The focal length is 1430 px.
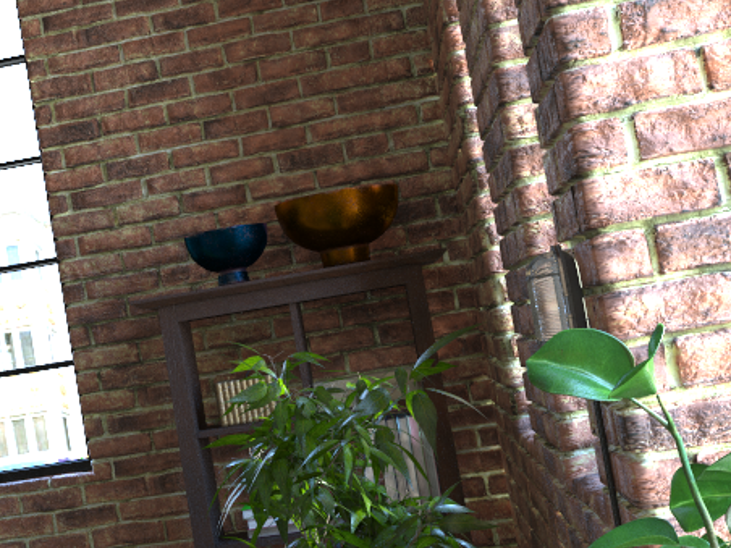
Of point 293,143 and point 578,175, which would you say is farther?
point 293,143

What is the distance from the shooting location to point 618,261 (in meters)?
1.71

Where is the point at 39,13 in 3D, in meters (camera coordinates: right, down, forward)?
(-0.95, -0.77, 4.09)

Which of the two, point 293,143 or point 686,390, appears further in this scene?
point 293,143

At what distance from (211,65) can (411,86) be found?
0.57 metres

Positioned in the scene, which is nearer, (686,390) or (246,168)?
(686,390)

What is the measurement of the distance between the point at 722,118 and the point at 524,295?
910mm

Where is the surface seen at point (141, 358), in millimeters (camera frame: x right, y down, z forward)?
(-639, 242, 4060)

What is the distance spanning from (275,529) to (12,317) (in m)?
1.07

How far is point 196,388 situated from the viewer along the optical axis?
3.85 m

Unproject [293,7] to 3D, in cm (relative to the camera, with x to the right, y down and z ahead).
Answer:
(-21, -76, 409)

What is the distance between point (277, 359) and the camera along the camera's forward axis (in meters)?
4.04

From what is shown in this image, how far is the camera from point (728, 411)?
1.70m

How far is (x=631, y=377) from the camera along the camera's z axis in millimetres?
1090

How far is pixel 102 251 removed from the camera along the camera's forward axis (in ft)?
13.3

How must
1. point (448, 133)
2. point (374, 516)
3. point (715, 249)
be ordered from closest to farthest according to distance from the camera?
point (715, 249), point (374, 516), point (448, 133)

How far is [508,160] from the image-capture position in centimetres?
247

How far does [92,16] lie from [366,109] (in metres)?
0.84

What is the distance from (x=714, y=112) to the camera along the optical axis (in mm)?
1714

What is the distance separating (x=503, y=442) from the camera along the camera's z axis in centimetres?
383

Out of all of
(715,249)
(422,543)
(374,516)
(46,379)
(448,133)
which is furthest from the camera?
(46,379)

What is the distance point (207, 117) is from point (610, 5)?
2.45 metres

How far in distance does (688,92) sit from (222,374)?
2501 mm
